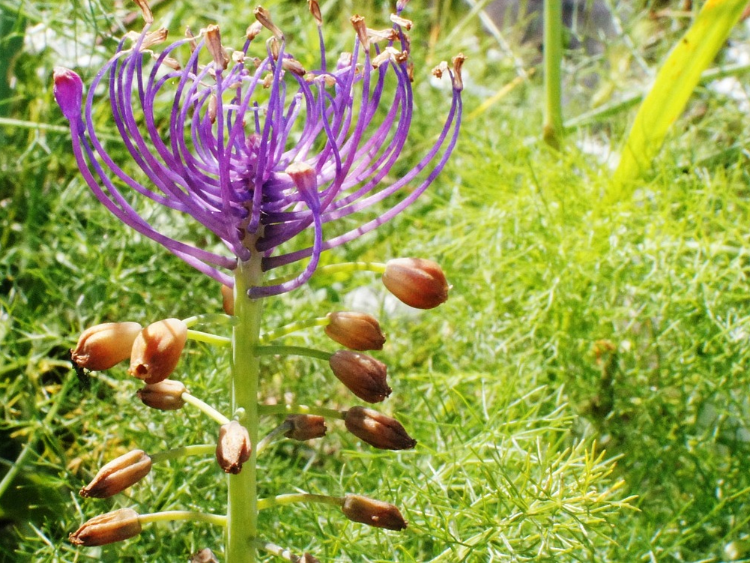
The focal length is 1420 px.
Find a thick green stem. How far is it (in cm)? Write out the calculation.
Pixel: (246, 415)
Edge pixels: (240, 562), (255, 254)
Size in the image = sqrt((255 - 240)^2 + (562 - 254)^2) = 308 px
Actual size ≈ 3.6 cm
Depth = focal length * actual size / size in the image = 1420 * 3.6 / 308 = 16.6 cm
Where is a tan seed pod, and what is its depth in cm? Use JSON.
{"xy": [105, 345], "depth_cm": 15.6}
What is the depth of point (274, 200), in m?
0.17
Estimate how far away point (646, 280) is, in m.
0.23
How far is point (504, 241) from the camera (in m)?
0.25
